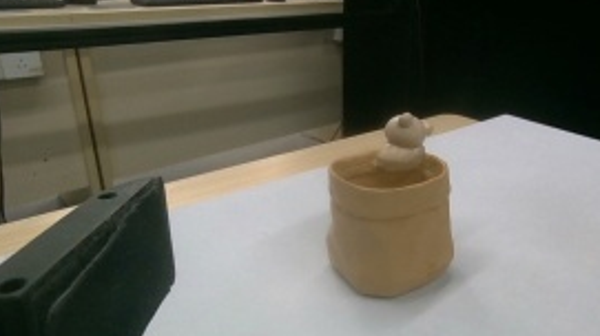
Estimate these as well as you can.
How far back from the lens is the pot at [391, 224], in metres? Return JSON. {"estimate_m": 0.277}
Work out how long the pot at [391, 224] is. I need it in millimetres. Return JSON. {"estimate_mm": 113}
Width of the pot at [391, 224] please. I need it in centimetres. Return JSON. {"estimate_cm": 7.2}
